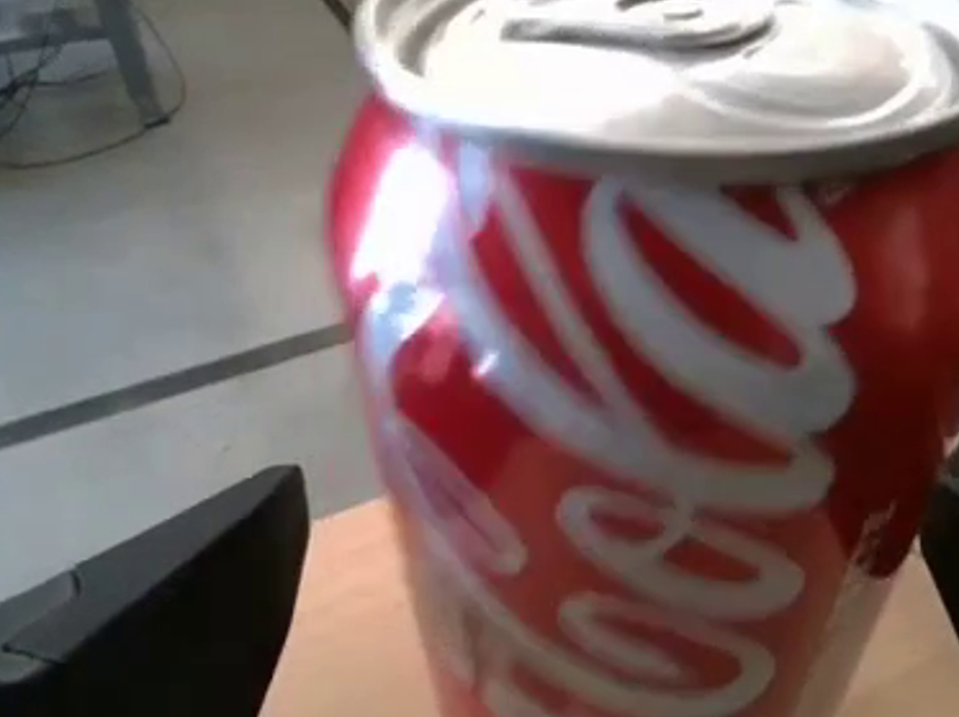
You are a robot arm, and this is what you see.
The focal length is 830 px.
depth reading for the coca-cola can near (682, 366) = 7.1 centimetres
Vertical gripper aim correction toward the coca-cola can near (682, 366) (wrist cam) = Up
